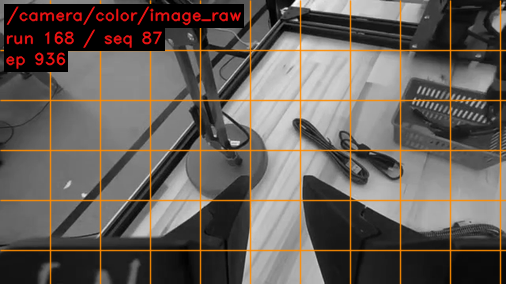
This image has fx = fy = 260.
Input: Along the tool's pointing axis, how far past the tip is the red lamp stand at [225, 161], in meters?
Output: 0.309
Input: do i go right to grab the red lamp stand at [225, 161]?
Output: no
